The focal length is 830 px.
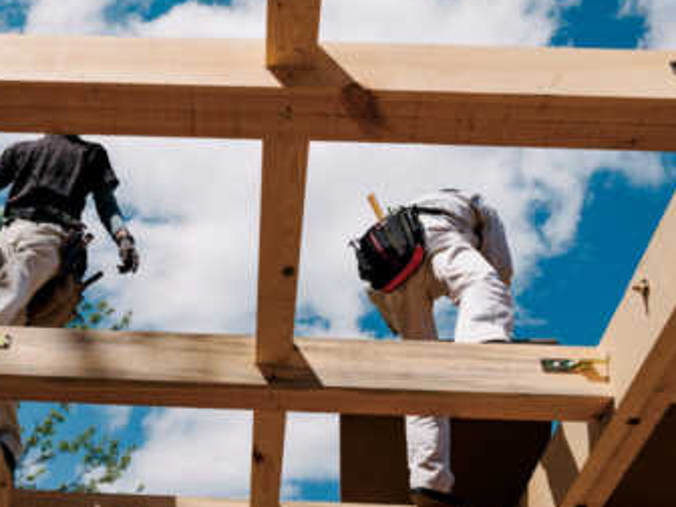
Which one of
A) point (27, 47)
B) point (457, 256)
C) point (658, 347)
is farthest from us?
point (457, 256)

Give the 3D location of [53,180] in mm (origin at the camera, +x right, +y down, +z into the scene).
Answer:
(-1145, -294, 3226)

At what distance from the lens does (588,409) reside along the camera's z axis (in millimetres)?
2297

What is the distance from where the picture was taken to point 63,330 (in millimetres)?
2244

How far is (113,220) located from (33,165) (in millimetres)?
411

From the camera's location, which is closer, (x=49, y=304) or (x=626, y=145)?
(x=626, y=145)

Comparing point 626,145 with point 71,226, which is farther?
point 71,226

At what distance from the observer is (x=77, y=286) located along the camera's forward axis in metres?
3.21

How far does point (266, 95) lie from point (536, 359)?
3.89ft

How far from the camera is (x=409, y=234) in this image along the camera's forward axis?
122 inches

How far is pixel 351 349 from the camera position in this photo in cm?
231

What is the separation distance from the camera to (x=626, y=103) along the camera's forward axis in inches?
63.6

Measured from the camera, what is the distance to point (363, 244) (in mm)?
3205

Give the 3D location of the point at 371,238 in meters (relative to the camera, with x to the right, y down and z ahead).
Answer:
(0.12, -0.06, 3.18)

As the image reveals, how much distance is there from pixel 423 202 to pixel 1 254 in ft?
5.24

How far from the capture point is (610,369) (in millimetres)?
2301

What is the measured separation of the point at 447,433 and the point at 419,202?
0.86 m

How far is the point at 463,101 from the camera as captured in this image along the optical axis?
160 centimetres

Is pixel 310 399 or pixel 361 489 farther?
pixel 361 489

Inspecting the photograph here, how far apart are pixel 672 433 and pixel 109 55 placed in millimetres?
2167

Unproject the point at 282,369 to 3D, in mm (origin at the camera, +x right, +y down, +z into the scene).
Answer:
(-151, 308, 2246)

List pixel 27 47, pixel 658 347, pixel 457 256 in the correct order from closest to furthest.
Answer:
1. pixel 27 47
2. pixel 658 347
3. pixel 457 256

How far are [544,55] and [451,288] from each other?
55.8 inches
